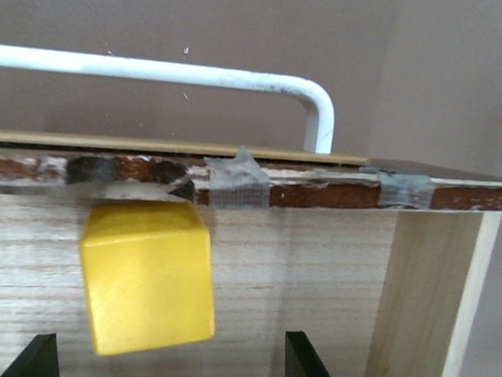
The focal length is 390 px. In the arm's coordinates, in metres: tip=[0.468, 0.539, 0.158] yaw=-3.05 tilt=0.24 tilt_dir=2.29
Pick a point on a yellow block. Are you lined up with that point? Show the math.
Yellow block: pixel (148, 277)
Going straight down, the gripper lands at: (172, 339)
Error right in the image ≈ -0.008 m
Error up in the image ≈ 0.036 m
Image right, in the arm's axes = (cos(yaw), sin(yaw)) = (cos(-3.05), sin(-3.05)) = (-0.996, -0.091)
Image up, in the arm's axes = (-sin(yaw), cos(yaw)) = (0.091, -0.996)
Move = error right · image right + error up · image up = -0.008 · (-0.996, -0.091) + 0.036 · (0.091, -0.996) = (0.011, -0.035) m
New position = tip + move = (0.468, 0.539) + (0.011, -0.035) = (0.479, 0.504) m
Length of the move = √(0.011² + (-0.035)²) = 0.037 m
Lined up (within 0.02 m)? 0.037 ≥ 0.02, so no
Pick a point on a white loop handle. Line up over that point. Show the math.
White loop handle: pixel (116, 69)
Going straight down, the gripper lands at: (172, 339)
Error right in the image ≈ -0.016 m
Error up in the image ≈ 0.110 m
Image right, in the arm's axes = (cos(yaw), sin(yaw)) = (cos(-3.05), sin(-3.05)) = (-0.996, -0.091)
Image up, in the arm's axes = (-sin(yaw), cos(yaw)) = (0.091, -0.996)
Move = error right · image right + error up · image up = -0.016 · (-0.996, -0.091) + 0.110 · (0.091, -0.996) = (0.026, -0.108) m
New position = tip + move = (0.468, 0.539) + (0.026, -0.108) = (0.494, 0.431) m
Length of the move = √(0.026² + (-0.108)²) = 0.111 m
Already lined up (within 0.02 m)? 0.111 ≥ 0.02, so no
